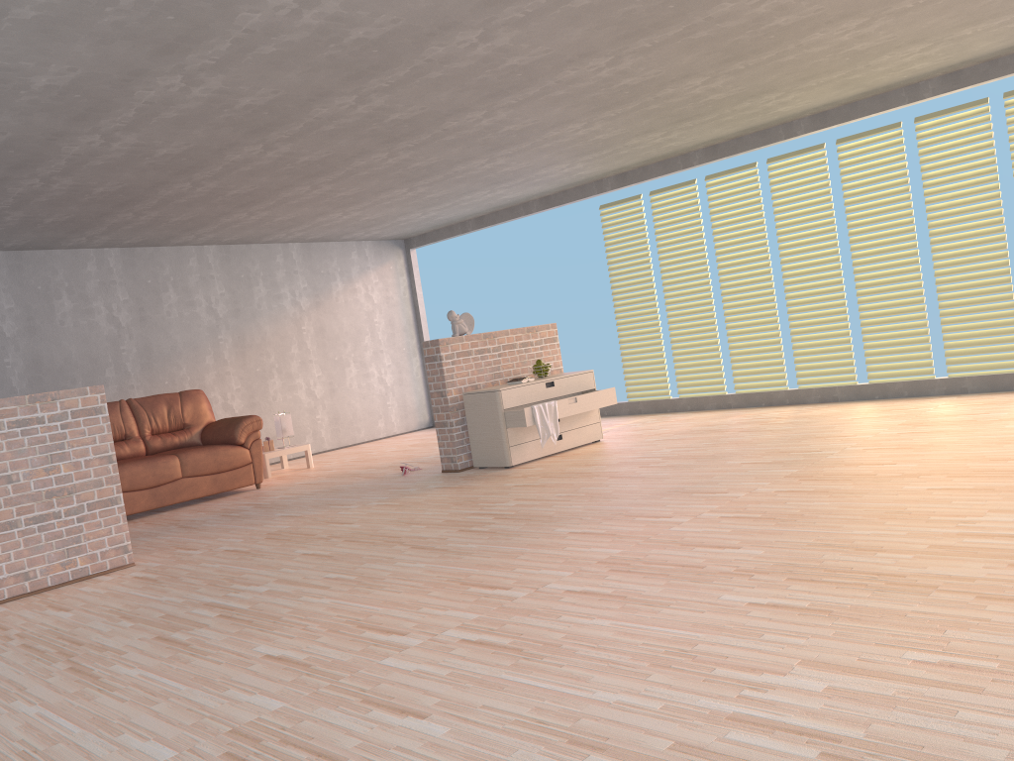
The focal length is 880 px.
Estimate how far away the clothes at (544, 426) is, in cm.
667.6
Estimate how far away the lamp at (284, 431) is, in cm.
893.5
